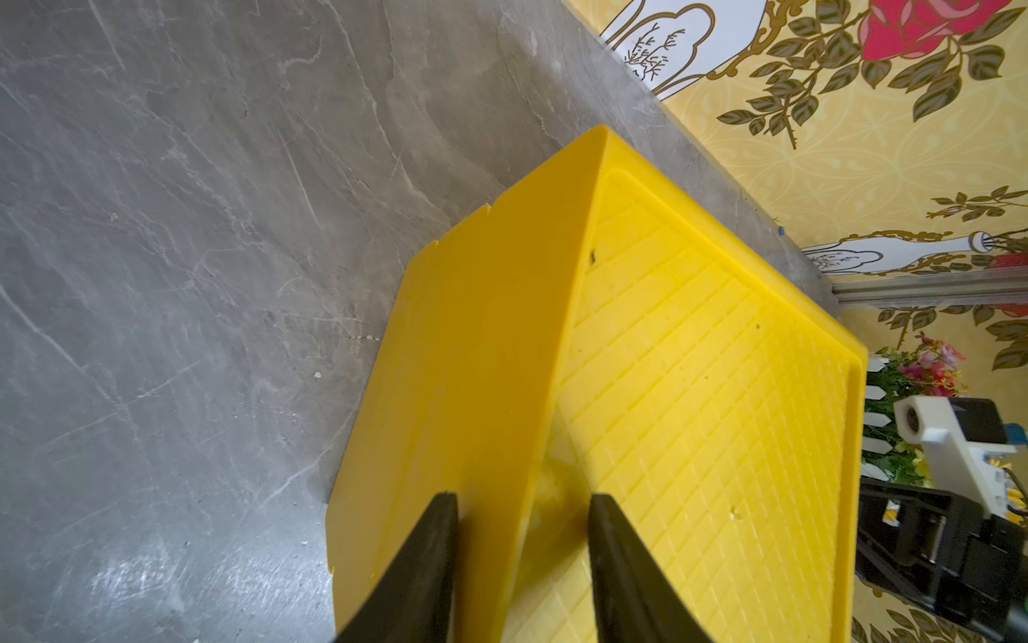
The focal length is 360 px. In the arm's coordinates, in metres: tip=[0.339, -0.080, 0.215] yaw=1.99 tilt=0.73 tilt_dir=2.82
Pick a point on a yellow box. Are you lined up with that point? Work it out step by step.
Yellow box: pixel (601, 351)
Going straight down, the gripper lands at: (516, 515)
Gap right in the image ≈ 0.021 m
Gap up in the image ≈ 0.040 m
Image right, in the arm's axes = (cos(yaw), sin(yaw)) = (cos(1.99), sin(1.99)) = (-0.407, 0.913)
Image up, in the arm's axes = (-sin(yaw), cos(yaw)) = (-0.913, -0.407)
Move = gap right · image right + gap up · image up = 0.021 · (-0.407, 0.913) + 0.040 · (-0.913, -0.407) = (-0.045, 0.003) m
Goal = tip + move = (0.339, -0.080) + (-0.045, 0.003) = (0.294, -0.077) m
Length of the move = √((-0.045)² + 0.003²) = 0.045 m
Lined up (within 0.02 m)? 0.045 ≥ 0.02, so no
